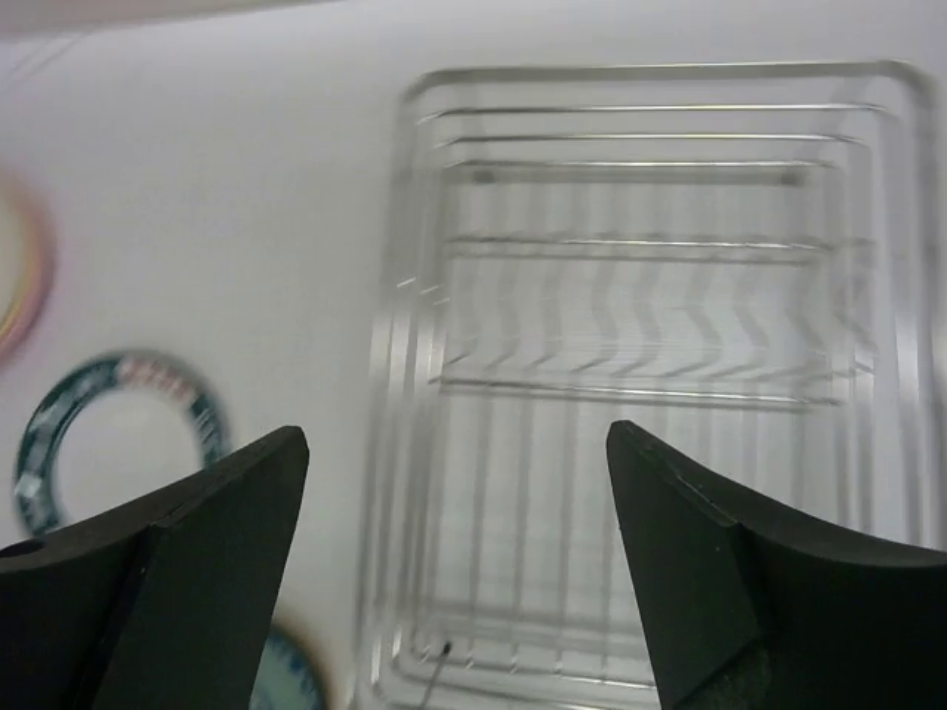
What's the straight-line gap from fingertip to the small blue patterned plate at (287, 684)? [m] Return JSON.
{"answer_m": 0.377}
